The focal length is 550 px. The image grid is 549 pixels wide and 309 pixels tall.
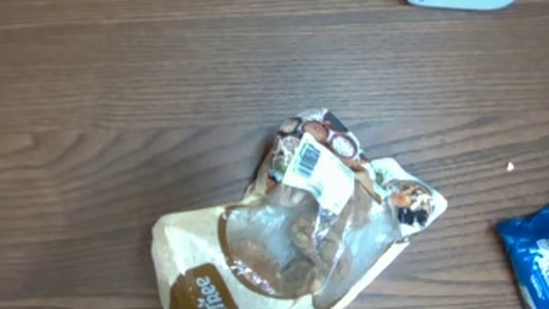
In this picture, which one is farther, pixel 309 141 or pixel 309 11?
pixel 309 11

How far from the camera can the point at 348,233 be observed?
0.405 m

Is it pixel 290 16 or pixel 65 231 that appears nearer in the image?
pixel 65 231

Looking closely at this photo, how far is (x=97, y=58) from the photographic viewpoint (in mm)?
441

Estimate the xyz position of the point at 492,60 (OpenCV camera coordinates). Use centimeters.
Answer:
(18.3, -8.0, 45.9)

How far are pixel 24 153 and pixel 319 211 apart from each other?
0.234 metres

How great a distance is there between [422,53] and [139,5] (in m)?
0.240

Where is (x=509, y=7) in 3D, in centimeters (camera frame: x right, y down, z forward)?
(20.2, -12.6, 46.4)

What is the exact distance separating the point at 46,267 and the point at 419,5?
0.366 metres

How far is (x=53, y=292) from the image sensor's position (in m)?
0.421

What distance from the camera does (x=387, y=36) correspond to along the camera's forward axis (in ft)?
1.496

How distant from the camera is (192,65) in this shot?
445 millimetres

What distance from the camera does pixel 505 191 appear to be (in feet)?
1.470

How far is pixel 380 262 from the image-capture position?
16.81 inches

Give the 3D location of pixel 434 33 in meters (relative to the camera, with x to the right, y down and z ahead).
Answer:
(0.135, -0.103, 0.458)

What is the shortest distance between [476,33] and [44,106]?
0.362m

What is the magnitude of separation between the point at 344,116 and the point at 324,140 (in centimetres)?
3.6

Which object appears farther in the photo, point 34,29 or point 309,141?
point 34,29

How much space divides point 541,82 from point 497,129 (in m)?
0.058

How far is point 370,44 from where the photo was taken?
454 millimetres

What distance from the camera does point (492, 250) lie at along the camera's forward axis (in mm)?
442
